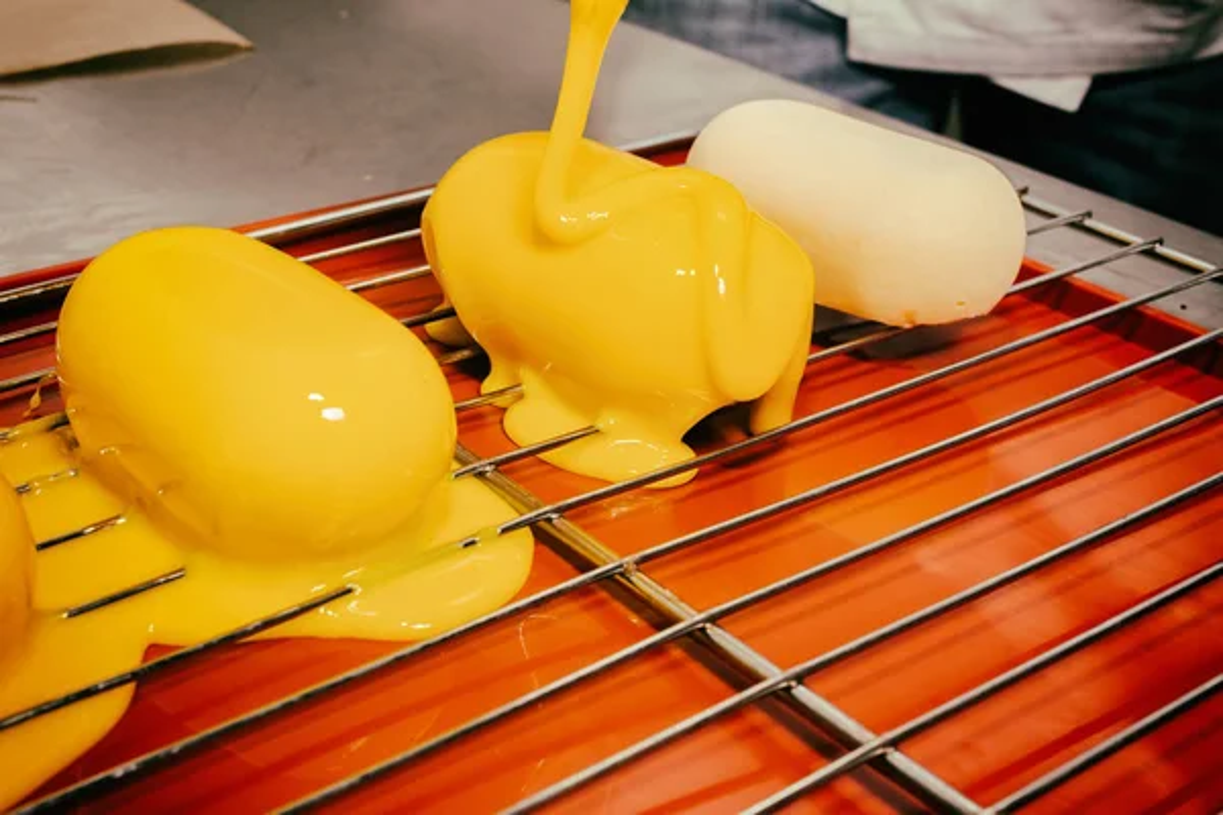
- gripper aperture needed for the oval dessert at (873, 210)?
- 3.7cm.
